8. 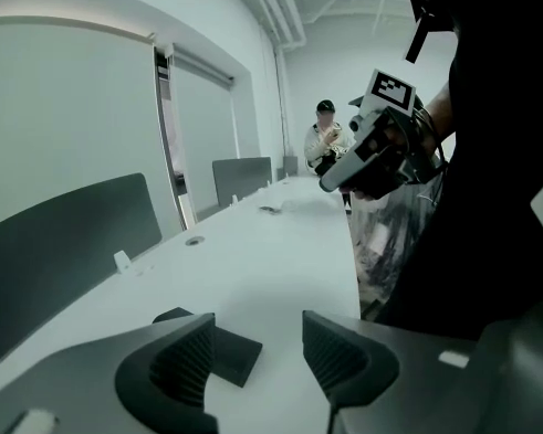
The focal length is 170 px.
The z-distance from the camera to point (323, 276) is 13 in.
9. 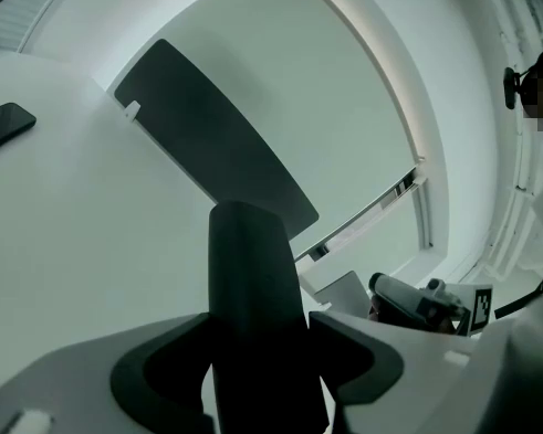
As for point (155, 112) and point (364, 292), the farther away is point (364, 292).
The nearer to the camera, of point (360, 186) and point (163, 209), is point (163, 209).
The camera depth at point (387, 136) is 28 in.
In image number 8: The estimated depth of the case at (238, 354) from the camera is 6 in.
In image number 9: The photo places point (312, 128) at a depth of 25 in.
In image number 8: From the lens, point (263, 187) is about 52 in away.
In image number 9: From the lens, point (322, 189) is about 30 in away.
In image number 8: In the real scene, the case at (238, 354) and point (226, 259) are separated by 10 in, point to point.
